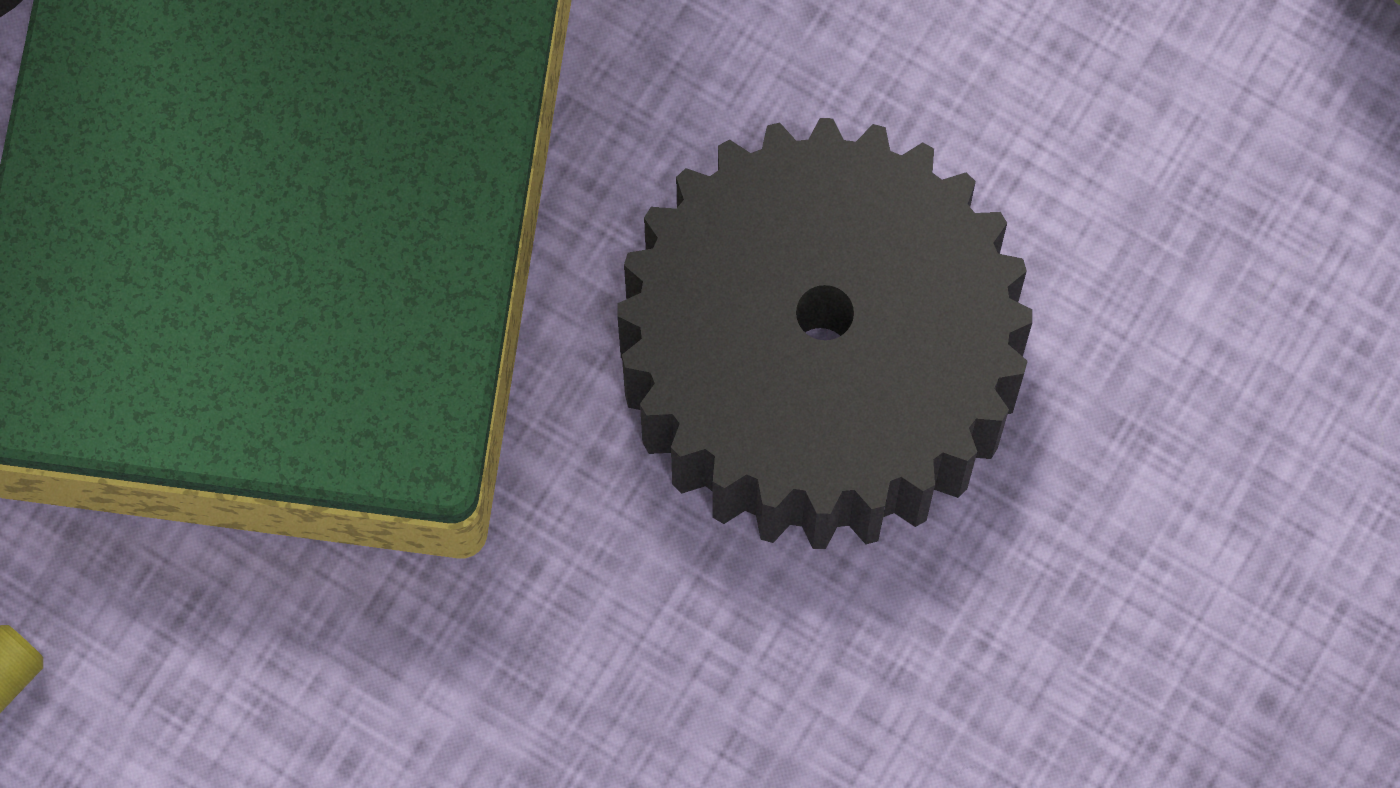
Q1. Tell me how far into the scene the gear at (850, 277) sits, measured from the camera. Round it.
A1. Close to 47 cm.

Q2. Work out how far point (662, 347) is from the camera's viewpoint. Round it.
A2. Depth: 47 cm.

Q3. Is point (690, 263) less than 100 cm out from the lens?
A3. yes

Q4. Could you estimate how far point (72, 239) is from the camera? Round it.
A4. It's about 46 cm away.

Q5. distance from camera to point (1225, 139)? Round it.
A5. The depth is 49 cm.

Q6. I need the actual distance from the gear at (850, 277) to point (200, 5), not the on-screen one. Round it.
A6. Approximately 9 cm.

